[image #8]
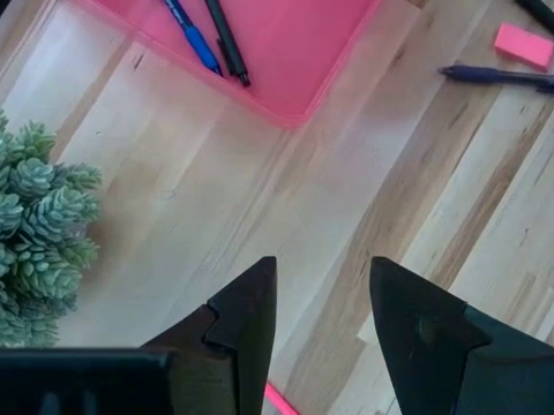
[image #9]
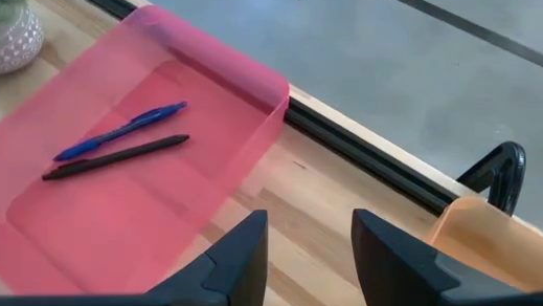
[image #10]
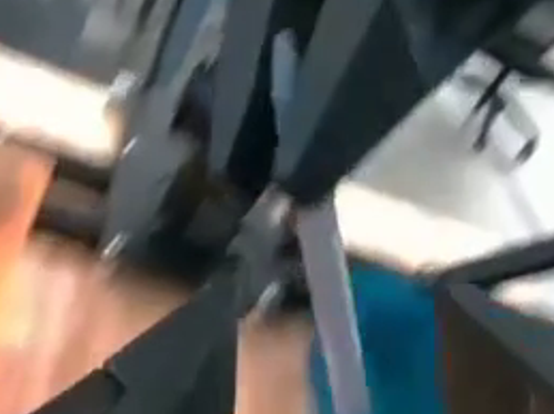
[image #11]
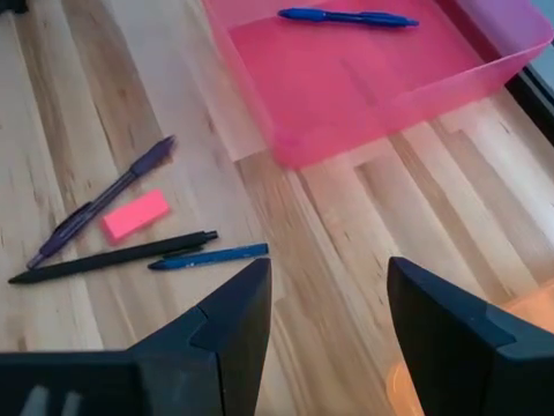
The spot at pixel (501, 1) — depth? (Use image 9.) about 162.8 centimetres
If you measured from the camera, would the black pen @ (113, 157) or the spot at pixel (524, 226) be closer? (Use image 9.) the spot at pixel (524, 226)
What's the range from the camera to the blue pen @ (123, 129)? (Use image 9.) about 35.2 centimetres
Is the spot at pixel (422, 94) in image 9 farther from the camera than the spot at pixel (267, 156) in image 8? yes
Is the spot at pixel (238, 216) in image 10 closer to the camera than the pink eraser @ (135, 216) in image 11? no
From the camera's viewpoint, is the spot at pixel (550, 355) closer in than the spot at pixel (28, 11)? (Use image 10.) yes
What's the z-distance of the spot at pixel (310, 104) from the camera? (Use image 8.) about 29.3 centimetres
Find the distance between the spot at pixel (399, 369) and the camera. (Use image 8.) about 8.3 centimetres
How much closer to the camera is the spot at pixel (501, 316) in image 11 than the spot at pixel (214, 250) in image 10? 40.4 centimetres
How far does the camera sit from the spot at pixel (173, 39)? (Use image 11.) about 36.1 centimetres
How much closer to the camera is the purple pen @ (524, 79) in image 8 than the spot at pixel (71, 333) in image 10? 11.3 centimetres
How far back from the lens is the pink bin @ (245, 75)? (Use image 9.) about 34.4 centimetres
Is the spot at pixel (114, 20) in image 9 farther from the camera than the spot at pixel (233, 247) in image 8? yes
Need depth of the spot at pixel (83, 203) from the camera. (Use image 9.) about 32.5 centimetres
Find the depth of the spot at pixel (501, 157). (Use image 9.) about 30.9 centimetres
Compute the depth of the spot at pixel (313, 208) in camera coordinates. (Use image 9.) about 31.8 centimetres
